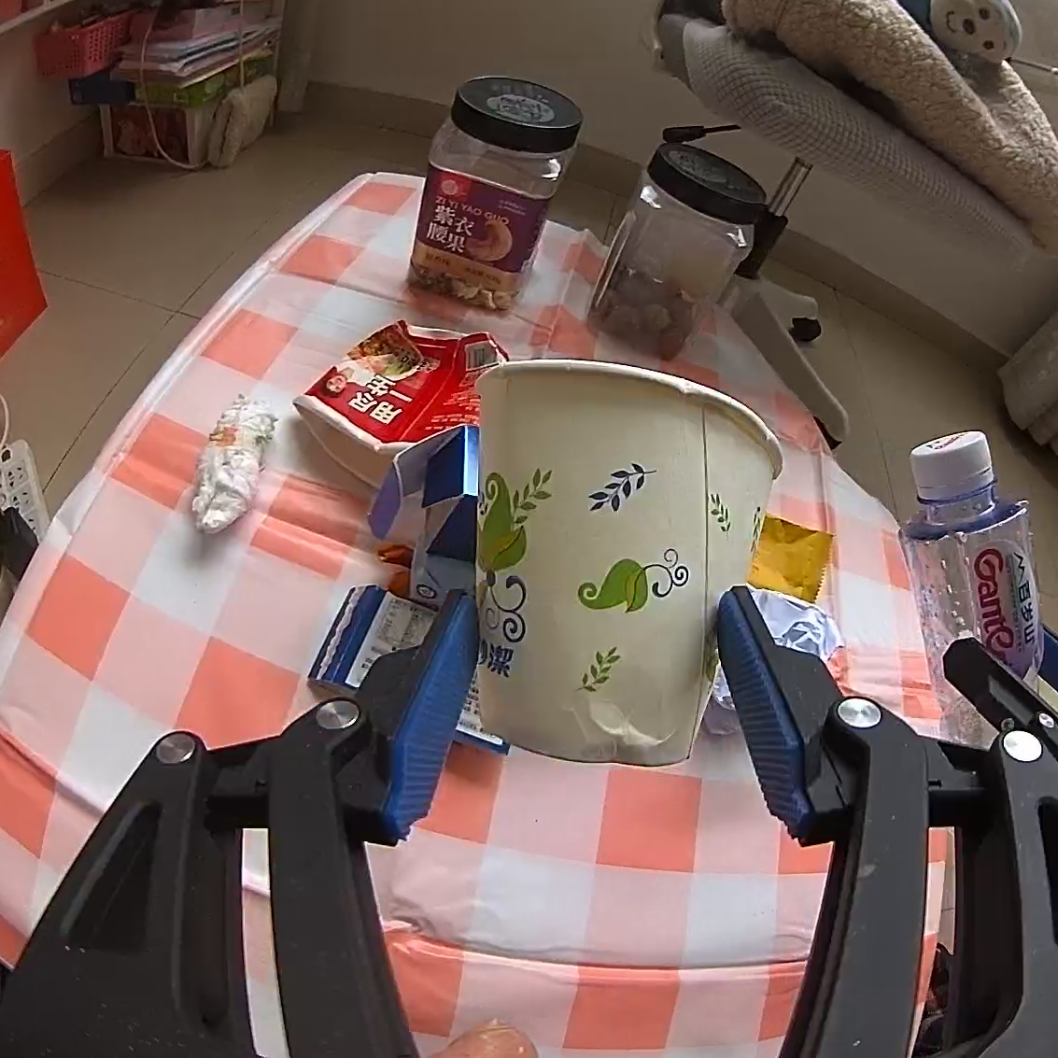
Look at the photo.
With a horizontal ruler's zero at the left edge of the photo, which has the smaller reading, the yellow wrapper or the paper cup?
the paper cup
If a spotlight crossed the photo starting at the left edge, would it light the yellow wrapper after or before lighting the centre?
after
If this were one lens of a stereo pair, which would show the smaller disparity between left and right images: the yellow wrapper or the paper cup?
the yellow wrapper
